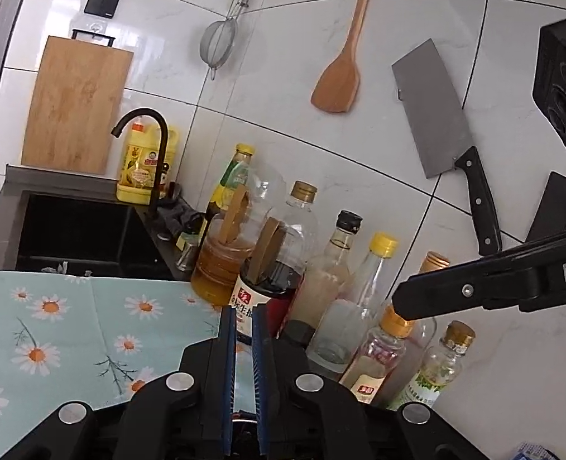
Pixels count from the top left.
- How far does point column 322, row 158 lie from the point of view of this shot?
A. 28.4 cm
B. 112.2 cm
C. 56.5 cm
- C
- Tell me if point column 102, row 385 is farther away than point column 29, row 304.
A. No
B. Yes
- A
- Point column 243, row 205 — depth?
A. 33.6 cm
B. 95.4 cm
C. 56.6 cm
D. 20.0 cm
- C
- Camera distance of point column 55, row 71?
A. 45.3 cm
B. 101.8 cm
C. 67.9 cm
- C
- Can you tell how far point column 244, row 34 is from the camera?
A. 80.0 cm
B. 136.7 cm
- A
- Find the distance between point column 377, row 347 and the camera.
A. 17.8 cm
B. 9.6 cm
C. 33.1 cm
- C
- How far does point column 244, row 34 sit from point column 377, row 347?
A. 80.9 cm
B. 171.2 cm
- A
